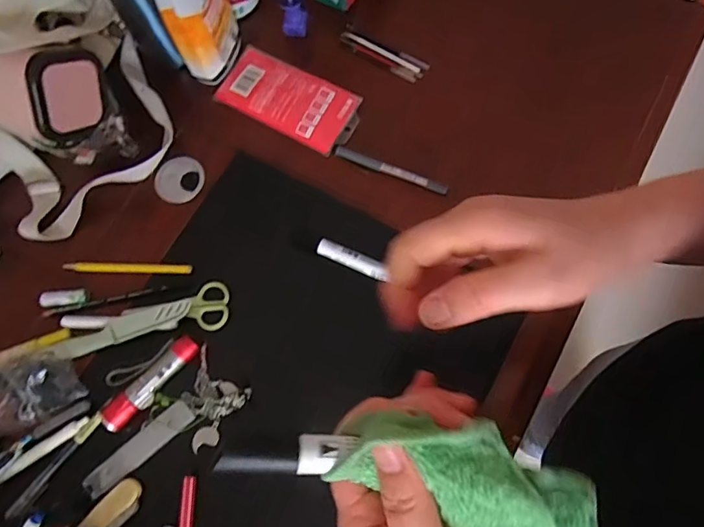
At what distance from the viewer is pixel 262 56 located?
0.64 metres

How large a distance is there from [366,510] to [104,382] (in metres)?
0.40

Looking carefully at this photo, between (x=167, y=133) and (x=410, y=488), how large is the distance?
1.706ft

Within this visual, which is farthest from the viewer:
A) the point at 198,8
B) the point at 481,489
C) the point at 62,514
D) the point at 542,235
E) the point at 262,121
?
the point at 262,121

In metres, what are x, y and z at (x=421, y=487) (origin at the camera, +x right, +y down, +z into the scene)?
(0.028, 0.092, 0.210)

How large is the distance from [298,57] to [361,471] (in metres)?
0.57

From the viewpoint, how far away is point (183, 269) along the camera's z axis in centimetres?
56.7

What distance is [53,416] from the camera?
1.704 ft

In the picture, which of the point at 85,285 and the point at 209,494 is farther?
the point at 85,285

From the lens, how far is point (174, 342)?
52.8 centimetres

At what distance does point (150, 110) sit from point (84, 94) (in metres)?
0.08

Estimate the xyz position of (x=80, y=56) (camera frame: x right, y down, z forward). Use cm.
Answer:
(-27.5, -21.0, 52.1)

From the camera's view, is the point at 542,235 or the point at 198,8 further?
the point at 198,8

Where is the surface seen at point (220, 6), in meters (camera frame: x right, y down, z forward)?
(-0.150, -0.294, 0.591)

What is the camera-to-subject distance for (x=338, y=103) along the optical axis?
0.61 metres

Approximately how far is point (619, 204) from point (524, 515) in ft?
0.52

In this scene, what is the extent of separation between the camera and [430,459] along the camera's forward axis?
0.21 meters

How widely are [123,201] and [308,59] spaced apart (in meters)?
0.29

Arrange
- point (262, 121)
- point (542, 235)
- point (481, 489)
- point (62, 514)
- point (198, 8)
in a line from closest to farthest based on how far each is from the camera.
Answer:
1. point (481, 489)
2. point (542, 235)
3. point (62, 514)
4. point (198, 8)
5. point (262, 121)

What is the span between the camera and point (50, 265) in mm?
579

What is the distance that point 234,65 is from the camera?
25.37 inches

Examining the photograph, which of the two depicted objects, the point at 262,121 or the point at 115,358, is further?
the point at 262,121

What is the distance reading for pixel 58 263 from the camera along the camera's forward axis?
1.902ft
